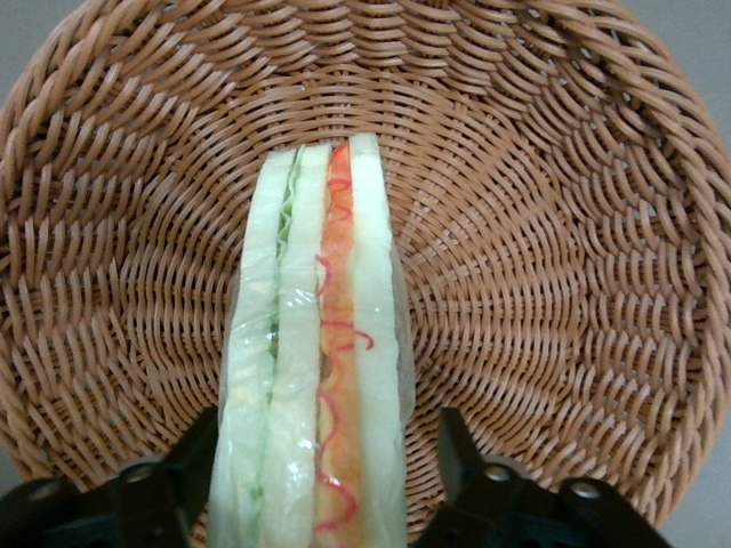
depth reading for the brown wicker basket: 0.198 metres
